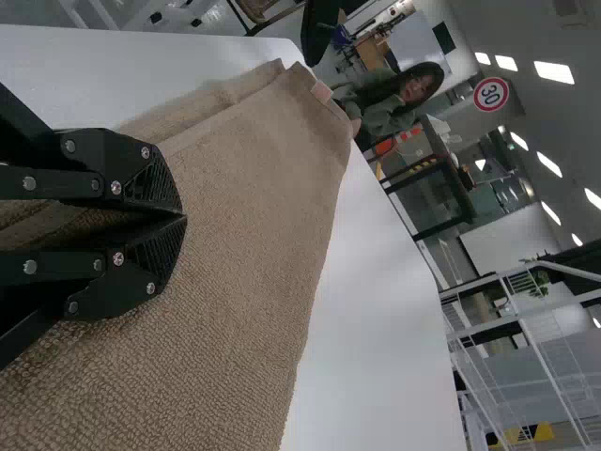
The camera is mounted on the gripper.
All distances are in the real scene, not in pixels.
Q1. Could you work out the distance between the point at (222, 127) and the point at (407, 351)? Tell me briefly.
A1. Approximately 0.318 m.

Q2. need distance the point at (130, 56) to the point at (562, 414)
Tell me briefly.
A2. Just about 2.523 m.

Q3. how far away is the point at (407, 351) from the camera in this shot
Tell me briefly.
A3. The camera is 0.425 m from the point at (407, 351).

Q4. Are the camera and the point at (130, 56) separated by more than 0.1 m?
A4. Yes

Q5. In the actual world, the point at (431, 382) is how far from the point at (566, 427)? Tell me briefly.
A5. My estimate is 2.063 m.

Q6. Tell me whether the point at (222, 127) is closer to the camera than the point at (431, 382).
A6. Yes

